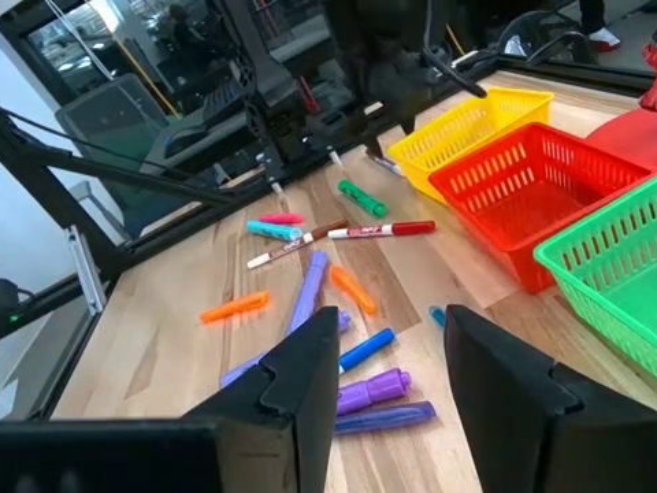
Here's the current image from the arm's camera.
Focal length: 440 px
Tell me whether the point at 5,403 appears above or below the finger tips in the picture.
Below.
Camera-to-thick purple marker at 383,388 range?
294 mm.
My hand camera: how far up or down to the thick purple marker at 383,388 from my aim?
Down 137 mm.
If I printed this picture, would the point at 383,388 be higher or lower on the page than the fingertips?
Lower.
